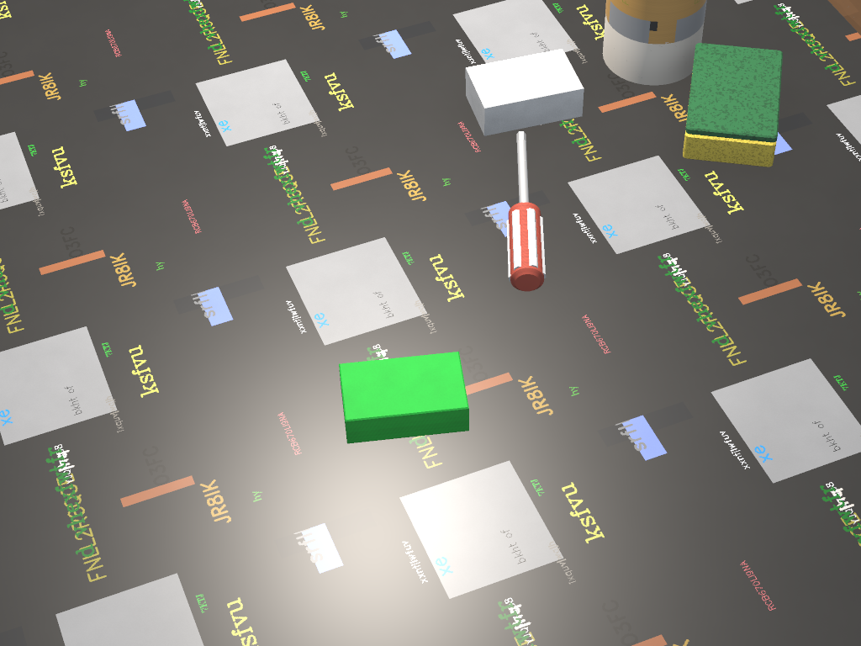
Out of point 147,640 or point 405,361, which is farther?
point 405,361

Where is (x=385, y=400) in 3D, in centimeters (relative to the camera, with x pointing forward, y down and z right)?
(107.5, 4.9, -2.8)

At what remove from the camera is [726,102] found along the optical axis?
1.253m

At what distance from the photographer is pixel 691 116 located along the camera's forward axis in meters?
1.243

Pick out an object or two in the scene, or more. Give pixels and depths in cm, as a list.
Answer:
- block (524, 92): 126.9 cm
- box (404, 397): 107.7 cm

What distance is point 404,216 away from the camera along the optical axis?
4.010ft

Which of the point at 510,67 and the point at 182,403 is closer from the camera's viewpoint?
the point at 182,403

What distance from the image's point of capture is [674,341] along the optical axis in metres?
1.136

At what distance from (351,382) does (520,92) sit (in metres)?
0.301

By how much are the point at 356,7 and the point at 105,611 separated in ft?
1.939

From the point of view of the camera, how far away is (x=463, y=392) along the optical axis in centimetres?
107.9

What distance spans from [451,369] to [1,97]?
0.463 m

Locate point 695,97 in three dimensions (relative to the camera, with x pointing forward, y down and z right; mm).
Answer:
(1257, -166, 196)

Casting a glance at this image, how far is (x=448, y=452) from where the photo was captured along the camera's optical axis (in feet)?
3.533

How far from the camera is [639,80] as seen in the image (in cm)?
131.4

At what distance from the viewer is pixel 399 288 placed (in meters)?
1.174

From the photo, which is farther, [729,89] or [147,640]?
[729,89]

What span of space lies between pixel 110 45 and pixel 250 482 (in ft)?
1.514
